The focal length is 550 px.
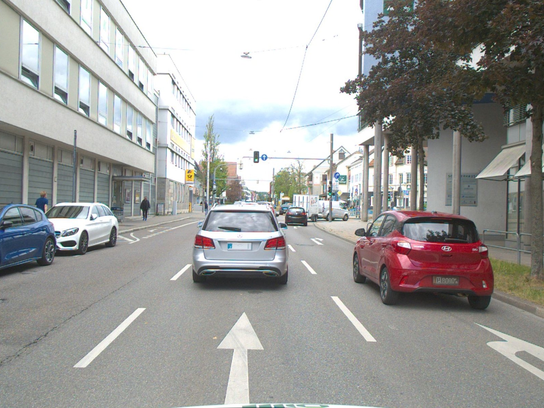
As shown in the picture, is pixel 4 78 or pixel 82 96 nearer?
pixel 4 78

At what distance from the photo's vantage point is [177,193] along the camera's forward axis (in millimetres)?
61977

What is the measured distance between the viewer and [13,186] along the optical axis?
69.9ft

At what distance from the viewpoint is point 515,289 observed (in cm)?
1012

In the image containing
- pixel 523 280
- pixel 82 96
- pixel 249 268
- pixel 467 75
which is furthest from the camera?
pixel 82 96

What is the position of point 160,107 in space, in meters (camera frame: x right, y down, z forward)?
(-10.81, -8.98, 53.06)

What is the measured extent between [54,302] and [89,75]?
2257cm

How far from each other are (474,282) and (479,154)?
2373cm

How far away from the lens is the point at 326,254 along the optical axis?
17445mm

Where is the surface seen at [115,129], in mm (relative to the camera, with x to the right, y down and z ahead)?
(-9680, -4383, 33556)

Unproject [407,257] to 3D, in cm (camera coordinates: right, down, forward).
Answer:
(202, 76, 825)

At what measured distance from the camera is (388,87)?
20963 millimetres

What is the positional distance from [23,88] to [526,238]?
62.8ft

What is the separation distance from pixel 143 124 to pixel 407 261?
36.7 meters

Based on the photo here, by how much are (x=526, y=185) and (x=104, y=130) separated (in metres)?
21.6

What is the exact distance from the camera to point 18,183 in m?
21.7

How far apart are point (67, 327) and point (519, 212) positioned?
20128 mm

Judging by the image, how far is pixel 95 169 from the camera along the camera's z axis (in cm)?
3237

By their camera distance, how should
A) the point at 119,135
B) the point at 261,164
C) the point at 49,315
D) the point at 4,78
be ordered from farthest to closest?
the point at 261,164 > the point at 119,135 > the point at 4,78 > the point at 49,315

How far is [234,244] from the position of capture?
9470mm

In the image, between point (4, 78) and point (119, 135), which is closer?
point (4, 78)

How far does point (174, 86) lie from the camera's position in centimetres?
5778
